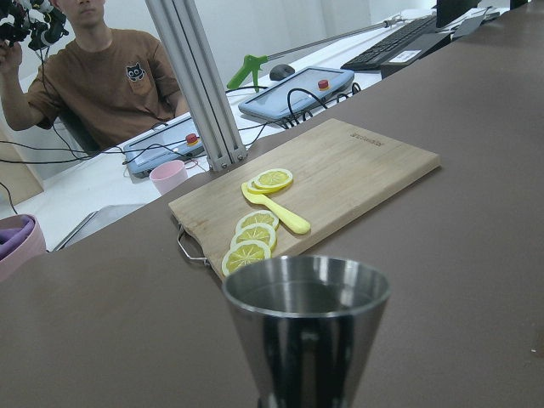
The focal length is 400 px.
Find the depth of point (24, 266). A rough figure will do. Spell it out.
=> six hundred seven millimetres
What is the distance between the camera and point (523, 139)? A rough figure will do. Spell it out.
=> five hundred thirty-eight millimetres
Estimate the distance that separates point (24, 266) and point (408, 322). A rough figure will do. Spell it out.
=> five hundred sixty-three millimetres
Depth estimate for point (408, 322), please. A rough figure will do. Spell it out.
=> three hundred fifty-nine millimetres
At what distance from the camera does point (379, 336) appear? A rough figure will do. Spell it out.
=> three hundred fifty-six millimetres
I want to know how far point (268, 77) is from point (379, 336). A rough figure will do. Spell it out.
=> one thousand two hundred twenty-seven millimetres
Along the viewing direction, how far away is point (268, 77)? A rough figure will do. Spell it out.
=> one thousand four hundred thirty millimetres
